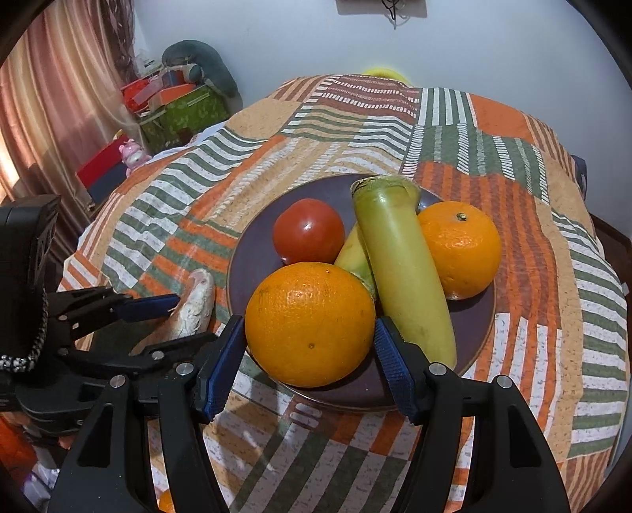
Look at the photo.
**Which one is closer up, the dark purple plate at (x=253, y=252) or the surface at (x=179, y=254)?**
the dark purple plate at (x=253, y=252)

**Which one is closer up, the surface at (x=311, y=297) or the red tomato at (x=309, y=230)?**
the surface at (x=311, y=297)

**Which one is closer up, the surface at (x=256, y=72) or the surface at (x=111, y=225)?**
the surface at (x=111, y=225)

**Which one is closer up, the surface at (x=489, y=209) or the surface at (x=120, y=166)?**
the surface at (x=489, y=209)

